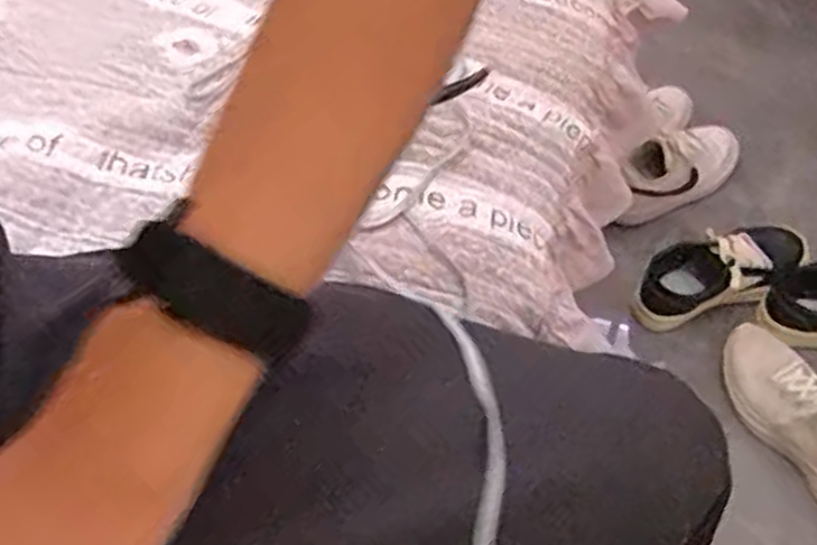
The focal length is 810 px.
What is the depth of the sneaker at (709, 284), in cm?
101.5
